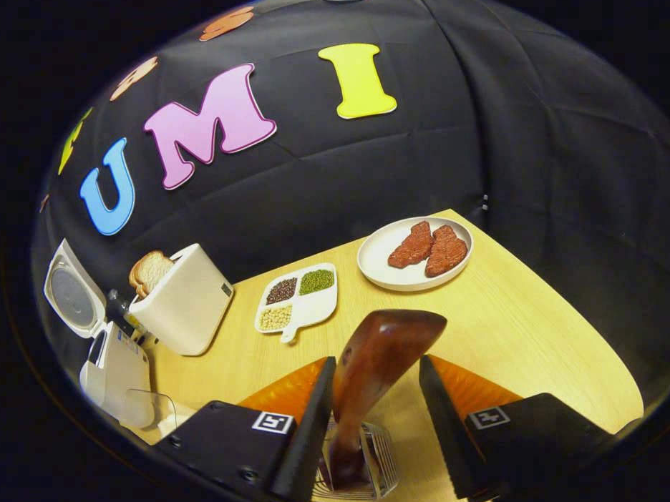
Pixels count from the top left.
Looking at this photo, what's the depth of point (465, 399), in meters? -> 0.071 m.
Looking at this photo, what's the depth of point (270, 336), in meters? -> 0.334 m.
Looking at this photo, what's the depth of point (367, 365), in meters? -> 0.082 m.
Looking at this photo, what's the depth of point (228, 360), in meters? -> 0.316 m.
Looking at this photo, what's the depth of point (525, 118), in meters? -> 0.350 m.
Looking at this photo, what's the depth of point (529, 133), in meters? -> 0.367 m.
